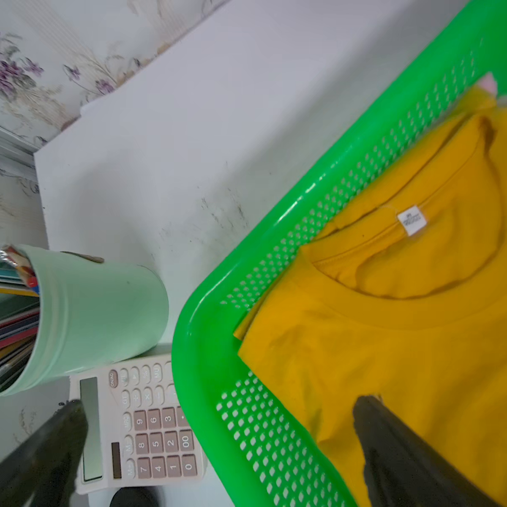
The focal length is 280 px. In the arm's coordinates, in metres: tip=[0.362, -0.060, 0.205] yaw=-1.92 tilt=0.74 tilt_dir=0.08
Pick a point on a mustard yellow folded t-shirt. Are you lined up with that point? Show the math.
Mustard yellow folded t-shirt: at (459, 351)
Where the gripper would land if lowered straight down: (289, 348)
Gap right in the image ≈ 0.116 m
Gap up in the image ≈ 0.004 m
Image right, in the arm's axes = (cos(yaw), sin(yaw)) = (cos(-1.92), sin(-1.92)) = (-0.342, -0.940)
Image up, in the arm's axes = (-sin(yaw), cos(yaw)) = (0.940, -0.342)
Move = gap right × image right + gap up × image up = 0.116 × (-0.342, -0.940) + 0.004 × (0.940, -0.342) = (-0.036, -0.110) m
New position = tip + move = (0.362, -0.060) + (-0.036, -0.110) = (0.326, -0.170) m
Distance to move = √((-0.036)² + (-0.110)²) = 0.116 m
Lined up (within 0.02 m)? 0.116 ≥ 0.02, so no
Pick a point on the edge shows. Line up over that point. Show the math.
Edge shows: at (488, 83)
Where the gripper would land if lowered straight down: (289, 348)
Gap right in the image ≈ 0.151 m
Gap up in the image ≈ 0.178 m
Image right, in the arm's axes = (cos(yaw), sin(yaw)) = (cos(-1.92), sin(-1.92)) = (-0.342, -0.940)
Image up, in the arm's axes = (-sin(yaw), cos(yaw)) = (0.940, -0.342)
Move = gap right × image right + gap up × image up = 0.151 × (-0.342, -0.940) + 0.178 × (0.940, -0.342) = (0.116, -0.203) m
New position = tip + move = (0.362, -0.060) + (0.116, -0.203) = (0.478, -0.263) m
Distance to move = √(0.116² + (-0.203)²) = 0.234 m
Lined up already (within 0.02 m)? 0.234 ≥ 0.02, so no
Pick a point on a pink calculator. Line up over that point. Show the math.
Pink calculator: at (151, 430)
Where the gripper would land if lowered straight down: (289, 348)
Gap right in the image ≈ -0.151 m
Gap up in the image ≈ -0.087 m
Image right, in the arm's axes = (cos(yaw), sin(yaw)) = (cos(-1.92), sin(-1.92)) = (-0.342, -0.940)
Image up, in the arm's axes = (-sin(yaw), cos(yaw)) = (0.940, -0.342)
Move = gap right × image right + gap up × image up = -0.151 × (-0.342, -0.940) + (-0.087) × (0.940, -0.342) = (-0.030, 0.172) m
New position = tip + move = (0.362, -0.060) + (-0.030, 0.172) = (0.332, 0.112) m
Distance to move = √((-0.030)² + 0.172²) = 0.175 m
Lined up already (within 0.02 m)? 0.175 ≥ 0.02, so no
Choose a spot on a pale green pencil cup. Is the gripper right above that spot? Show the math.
Pale green pencil cup: at (94, 316)
Where the gripper would land if lowered straight down: (289, 348)
Gap right in the image ≈ -0.152 m
Gap up in the image ≈ 0.026 m
Image right, in the arm's axes = (cos(yaw), sin(yaw)) = (cos(-1.92), sin(-1.92)) = (-0.342, -0.940)
Image up, in the arm's axes = (-sin(yaw), cos(yaw)) = (0.940, -0.342)
Move = gap right × image right + gap up × image up = -0.152 × (-0.342, -0.940) + 0.026 × (0.940, -0.342) = (0.076, 0.134) m
New position = tip + move = (0.362, -0.060) + (0.076, 0.134) = (0.438, 0.074) m
Distance to move = √(0.076² + 0.134²) = 0.154 m
Lined up (within 0.02 m)? 0.154 ≥ 0.02, so no
